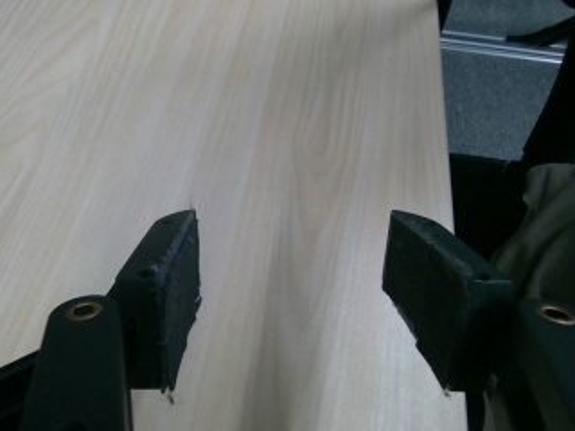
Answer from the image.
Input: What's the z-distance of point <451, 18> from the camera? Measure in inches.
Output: 54.3
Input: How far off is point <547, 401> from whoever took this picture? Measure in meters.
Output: 0.057
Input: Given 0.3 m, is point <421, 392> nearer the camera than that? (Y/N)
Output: Y
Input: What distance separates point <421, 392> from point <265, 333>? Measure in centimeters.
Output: 6.7
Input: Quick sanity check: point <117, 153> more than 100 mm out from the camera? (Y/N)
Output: Y
